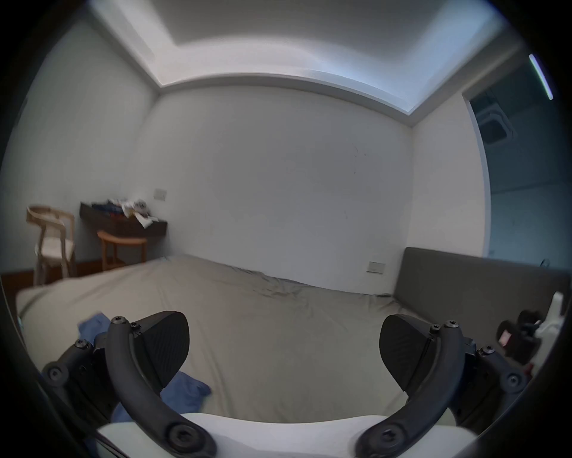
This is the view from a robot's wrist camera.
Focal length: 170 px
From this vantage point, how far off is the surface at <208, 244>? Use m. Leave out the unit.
1.409

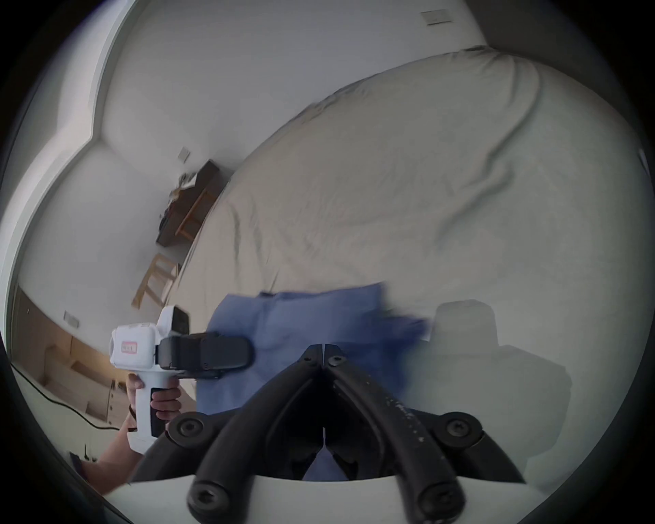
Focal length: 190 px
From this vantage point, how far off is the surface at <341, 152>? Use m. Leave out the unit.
0.380

